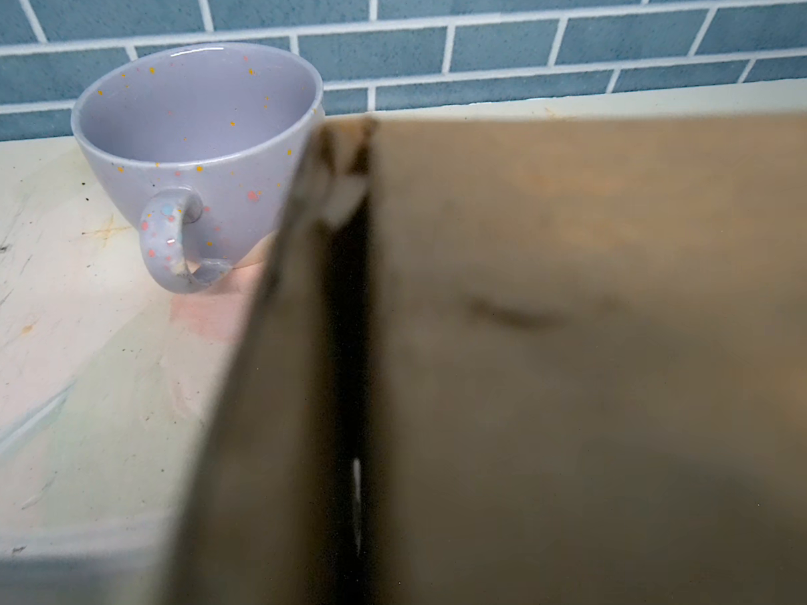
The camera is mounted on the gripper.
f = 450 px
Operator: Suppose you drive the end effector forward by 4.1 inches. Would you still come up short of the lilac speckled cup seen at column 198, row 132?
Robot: Yes
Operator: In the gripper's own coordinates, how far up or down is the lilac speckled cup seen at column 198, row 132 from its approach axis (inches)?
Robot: Up: 2.2 inches
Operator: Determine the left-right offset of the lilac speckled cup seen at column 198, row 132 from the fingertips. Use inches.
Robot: Left: 3.6 inches
